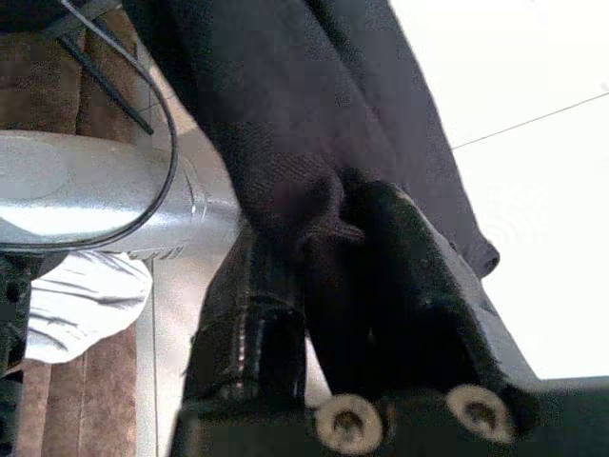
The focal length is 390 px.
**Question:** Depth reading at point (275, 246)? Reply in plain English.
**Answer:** The z-distance from the camera to point (275, 246) is 0.067 metres.

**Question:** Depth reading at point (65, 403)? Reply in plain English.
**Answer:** The z-distance from the camera to point (65, 403) is 0.641 metres.

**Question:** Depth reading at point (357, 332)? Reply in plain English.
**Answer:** The z-distance from the camera to point (357, 332) is 0.067 metres.

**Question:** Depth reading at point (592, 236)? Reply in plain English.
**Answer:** The z-distance from the camera to point (592, 236) is 0.665 metres.

